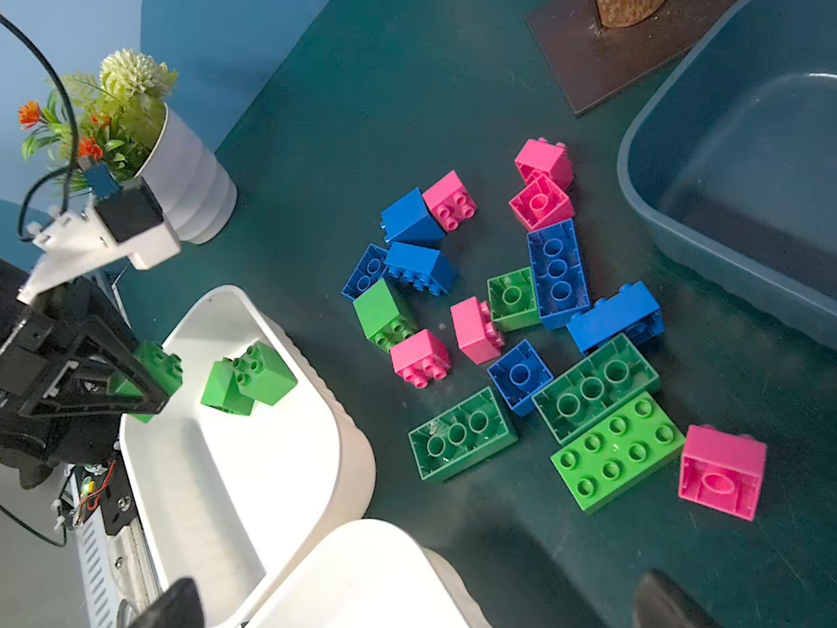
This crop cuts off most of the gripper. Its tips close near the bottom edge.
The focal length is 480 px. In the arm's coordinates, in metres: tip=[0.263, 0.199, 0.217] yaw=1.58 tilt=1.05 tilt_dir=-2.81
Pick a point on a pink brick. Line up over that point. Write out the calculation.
Pink brick: pixel (723, 472)
Going straight down, the gripper lands at: (590, 600)
Error right in the picture: about 0.073 m
Error up in the picture: about 0.047 m
Picture right, in the arm's axes = (cos(yaw), sin(yaw)) = (cos(1.58), sin(1.58)) = (-0.009, 1.000)
Picture up, in the arm's axes = (-sin(yaw), cos(yaw)) = (-1.000, -0.009)
Move = error right * picture right + error up * picture up = 0.073 * (-0.009, 1.000) + 0.047 * (-1.000, -0.009) = (-0.048, 0.073) m
New position = tip + move = (0.263, 0.199) + (-0.048, 0.073) = (0.215, 0.272) m
Distance to move = sqrt((-0.048)^2 + 0.073^2) = 0.087 m
Lined up to begin with (within 0.02 m)? 0.087 >= 0.02, so no
